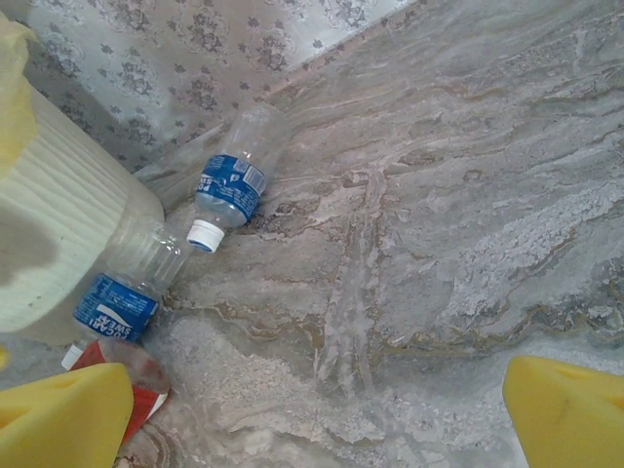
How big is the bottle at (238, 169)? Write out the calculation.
Physical size ≈ 16.6 cm
Edges: (203, 249), (267, 104)
Size in pixels = sqrt((267 - 203)^2 + (249 - 104)^2) = 158 px
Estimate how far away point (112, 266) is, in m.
0.394
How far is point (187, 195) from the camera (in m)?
0.480
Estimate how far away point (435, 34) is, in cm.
42.1
